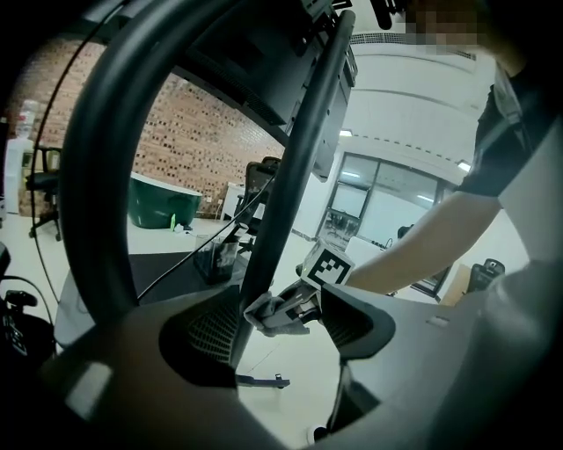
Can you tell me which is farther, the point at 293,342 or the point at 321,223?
the point at 321,223

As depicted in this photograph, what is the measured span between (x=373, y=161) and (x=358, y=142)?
64.2 cm

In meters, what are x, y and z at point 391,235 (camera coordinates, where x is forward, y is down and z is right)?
(2.692, 0.335, 2.737)

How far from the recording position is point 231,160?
2542 millimetres

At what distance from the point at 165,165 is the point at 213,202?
114.7 centimetres

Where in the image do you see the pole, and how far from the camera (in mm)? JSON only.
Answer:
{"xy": [295, 175], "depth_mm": 189}

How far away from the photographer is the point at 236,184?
2.860m

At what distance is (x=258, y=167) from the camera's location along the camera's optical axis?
129.4 cm

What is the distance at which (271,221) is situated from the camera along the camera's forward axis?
199mm

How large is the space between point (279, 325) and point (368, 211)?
11.996 ft

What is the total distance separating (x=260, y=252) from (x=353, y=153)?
421.8 cm

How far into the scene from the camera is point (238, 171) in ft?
9.149

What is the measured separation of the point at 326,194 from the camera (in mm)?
3399

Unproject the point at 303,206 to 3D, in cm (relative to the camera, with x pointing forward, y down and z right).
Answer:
(369.1, -46.1, 67.0)

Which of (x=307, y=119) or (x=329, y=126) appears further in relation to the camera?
(x=329, y=126)

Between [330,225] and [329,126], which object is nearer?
[329,126]

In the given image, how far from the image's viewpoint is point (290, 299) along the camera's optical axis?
7.99 inches

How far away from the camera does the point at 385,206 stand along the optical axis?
9.238 feet
